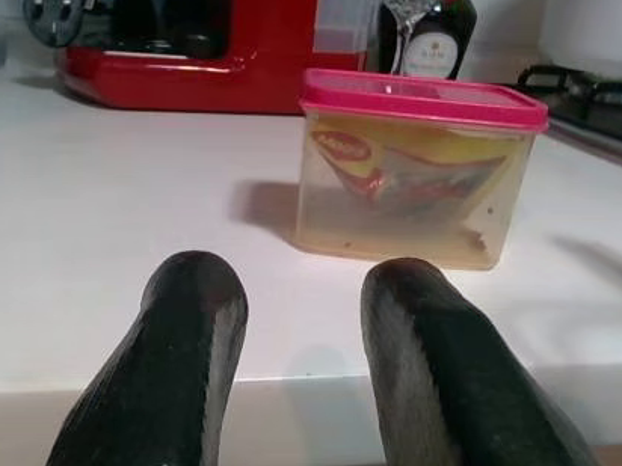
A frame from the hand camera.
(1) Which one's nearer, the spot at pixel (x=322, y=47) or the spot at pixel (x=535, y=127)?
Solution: The spot at pixel (x=535, y=127).
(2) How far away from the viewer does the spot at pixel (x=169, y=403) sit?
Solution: 62mm.
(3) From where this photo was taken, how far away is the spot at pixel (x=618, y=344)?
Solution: 230mm.
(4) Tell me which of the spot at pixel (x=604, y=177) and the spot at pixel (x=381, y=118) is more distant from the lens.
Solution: The spot at pixel (x=604, y=177).
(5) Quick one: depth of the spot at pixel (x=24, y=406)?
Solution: 160mm.
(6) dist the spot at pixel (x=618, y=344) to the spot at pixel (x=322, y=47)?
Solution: 351mm.
